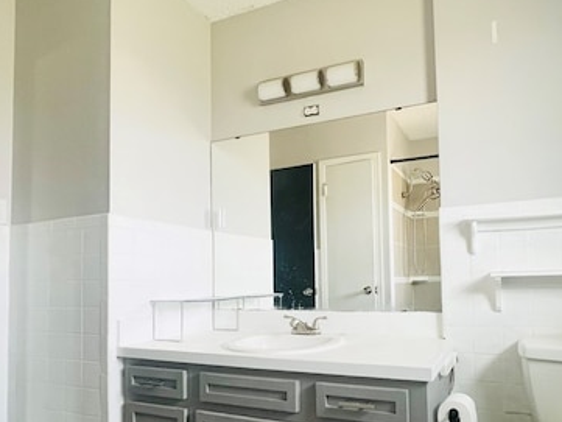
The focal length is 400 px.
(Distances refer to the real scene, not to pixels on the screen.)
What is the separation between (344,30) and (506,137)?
97 centimetres

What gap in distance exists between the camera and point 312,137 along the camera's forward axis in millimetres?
2130

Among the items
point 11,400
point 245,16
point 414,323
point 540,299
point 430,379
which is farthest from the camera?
point 245,16

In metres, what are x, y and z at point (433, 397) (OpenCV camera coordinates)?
(0.49, 0.60, 1.16)

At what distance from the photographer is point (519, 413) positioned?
1388 mm

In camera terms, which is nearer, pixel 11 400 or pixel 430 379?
pixel 430 379

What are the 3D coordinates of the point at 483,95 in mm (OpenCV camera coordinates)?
(864, -480, 1668)

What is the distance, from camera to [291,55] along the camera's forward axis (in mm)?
2239

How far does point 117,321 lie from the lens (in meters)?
1.78

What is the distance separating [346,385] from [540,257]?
3.06 feet

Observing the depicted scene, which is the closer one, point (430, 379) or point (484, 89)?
point (430, 379)

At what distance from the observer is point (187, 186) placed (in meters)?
2.23

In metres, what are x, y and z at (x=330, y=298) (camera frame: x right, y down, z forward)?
(0.26, 0.44, 1.95)

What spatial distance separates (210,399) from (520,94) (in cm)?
172

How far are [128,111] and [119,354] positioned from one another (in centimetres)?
106

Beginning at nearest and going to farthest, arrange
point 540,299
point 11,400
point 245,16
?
point 540,299 < point 11,400 < point 245,16

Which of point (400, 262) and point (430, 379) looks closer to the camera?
point (430, 379)

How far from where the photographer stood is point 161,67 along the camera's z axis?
7.20ft

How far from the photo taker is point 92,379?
1757 millimetres

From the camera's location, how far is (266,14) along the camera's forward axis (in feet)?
7.73

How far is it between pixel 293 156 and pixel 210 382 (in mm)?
1196

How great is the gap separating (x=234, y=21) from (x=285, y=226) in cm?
120

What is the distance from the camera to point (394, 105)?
1900 mm
